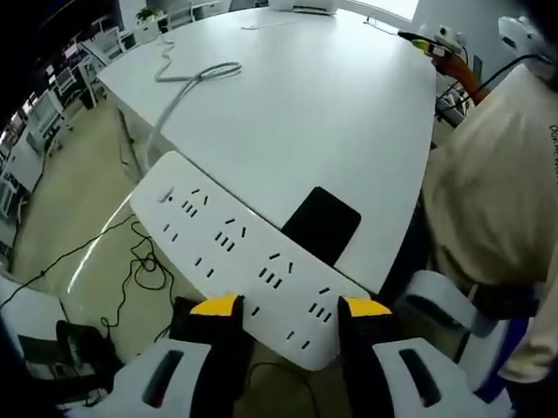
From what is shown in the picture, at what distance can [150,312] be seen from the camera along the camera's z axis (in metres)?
0.73

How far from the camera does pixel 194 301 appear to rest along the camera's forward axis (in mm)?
774

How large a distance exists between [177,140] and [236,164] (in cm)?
8.7

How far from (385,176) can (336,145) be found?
0.06m

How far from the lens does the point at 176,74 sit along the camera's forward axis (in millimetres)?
277

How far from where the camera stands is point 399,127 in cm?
22.1

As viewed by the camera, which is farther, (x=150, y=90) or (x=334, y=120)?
(x=150, y=90)

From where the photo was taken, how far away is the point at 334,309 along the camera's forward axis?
4.64 inches

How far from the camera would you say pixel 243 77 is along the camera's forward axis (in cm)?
25.8

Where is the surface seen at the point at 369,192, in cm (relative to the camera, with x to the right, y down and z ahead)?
(8.6, -1.6, 17.3)

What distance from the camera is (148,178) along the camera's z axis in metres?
0.16

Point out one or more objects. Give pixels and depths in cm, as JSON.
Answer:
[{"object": "white power strip", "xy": [237, 254], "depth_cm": 13.4}, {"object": "black rectangle", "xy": [322, 225], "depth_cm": 15.6}, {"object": "white bench", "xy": [329, 104], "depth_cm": 22.9}]

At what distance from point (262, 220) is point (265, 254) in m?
0.03

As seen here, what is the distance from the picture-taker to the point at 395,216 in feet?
0.54

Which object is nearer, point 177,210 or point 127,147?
point 177,210

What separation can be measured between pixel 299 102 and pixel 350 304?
0.763ft

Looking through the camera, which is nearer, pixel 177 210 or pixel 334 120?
pixel 177 210

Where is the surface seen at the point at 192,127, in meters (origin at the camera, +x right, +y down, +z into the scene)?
(-0.103, -0.095, 0.204)
